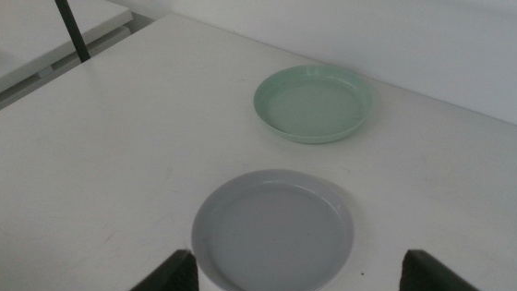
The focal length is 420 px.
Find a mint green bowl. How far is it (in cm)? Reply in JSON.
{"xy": [313, 98], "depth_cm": 65.2}
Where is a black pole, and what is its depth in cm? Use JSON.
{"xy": [76, 38], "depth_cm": 74.6}
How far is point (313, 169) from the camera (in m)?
0.563
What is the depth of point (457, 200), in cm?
52.6
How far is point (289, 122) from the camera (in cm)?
61.8
